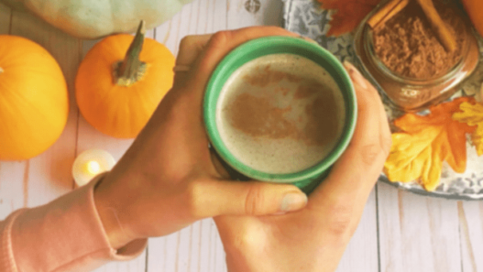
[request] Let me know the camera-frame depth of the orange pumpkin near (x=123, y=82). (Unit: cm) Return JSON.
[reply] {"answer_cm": 54.3}
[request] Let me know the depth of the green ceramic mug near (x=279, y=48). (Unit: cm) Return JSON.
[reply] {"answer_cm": 39.8}
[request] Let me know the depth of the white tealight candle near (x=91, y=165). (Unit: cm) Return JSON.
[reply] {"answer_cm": 54.3}
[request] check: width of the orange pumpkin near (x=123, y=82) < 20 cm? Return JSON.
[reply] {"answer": true}
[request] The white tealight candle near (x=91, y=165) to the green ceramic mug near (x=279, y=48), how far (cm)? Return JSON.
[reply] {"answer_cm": 22.3}
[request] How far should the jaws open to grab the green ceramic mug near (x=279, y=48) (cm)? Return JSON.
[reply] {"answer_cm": 9.2}
